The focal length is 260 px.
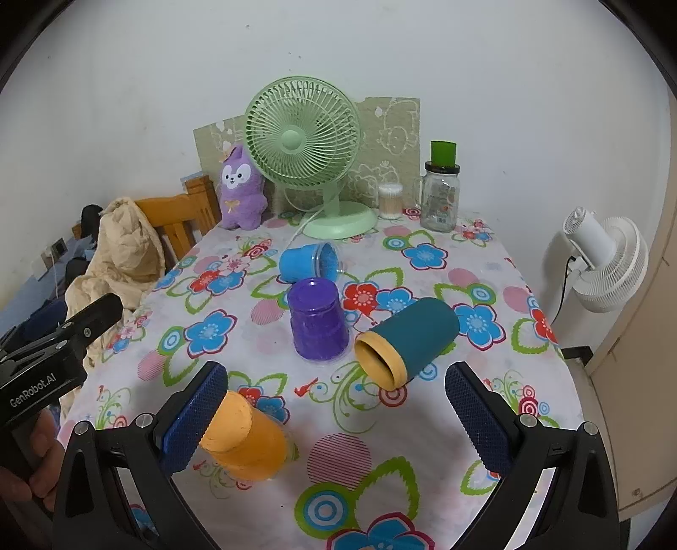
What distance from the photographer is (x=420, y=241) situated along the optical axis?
49.0 centimetres

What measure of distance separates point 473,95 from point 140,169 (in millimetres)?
1011

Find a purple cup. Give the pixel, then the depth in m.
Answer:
(318, 324), 0.262 m

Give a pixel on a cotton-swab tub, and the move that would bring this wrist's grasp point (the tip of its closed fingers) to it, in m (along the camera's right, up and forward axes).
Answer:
[390, 201], offset (0.122, 0.234, 0.427)

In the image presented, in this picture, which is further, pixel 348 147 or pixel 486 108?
pixel 486 108

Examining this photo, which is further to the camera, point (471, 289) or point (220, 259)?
point (220, 259)

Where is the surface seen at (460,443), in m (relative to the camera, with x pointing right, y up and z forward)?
(0.119, -0.146, 0.195)

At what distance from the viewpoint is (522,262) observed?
2.162 ft

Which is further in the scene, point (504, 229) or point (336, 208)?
point (504, 229)

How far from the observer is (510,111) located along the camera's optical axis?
1.369 feet

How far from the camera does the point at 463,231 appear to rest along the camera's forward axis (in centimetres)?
51.4

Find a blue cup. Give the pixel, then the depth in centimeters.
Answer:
(309, 262), 35.7 centimeters

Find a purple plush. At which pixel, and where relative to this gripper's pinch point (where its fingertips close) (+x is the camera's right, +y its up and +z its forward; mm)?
[241, 191], offset (-228, 273, 438)

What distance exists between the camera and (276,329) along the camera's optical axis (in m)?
0.341

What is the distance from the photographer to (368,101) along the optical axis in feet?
1.586

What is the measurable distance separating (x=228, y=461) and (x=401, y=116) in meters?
0.673

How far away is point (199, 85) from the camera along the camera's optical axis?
0.467 meters

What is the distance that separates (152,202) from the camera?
66.6 centimetres

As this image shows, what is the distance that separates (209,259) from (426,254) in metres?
0.448

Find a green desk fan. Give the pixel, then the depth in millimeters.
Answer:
(313, 157), 392 millimeters

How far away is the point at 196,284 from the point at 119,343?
7.60 inches

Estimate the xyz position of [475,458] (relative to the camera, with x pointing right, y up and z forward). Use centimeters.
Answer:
(13.0, -15.8, 17.9)

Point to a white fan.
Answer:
(605, 262)
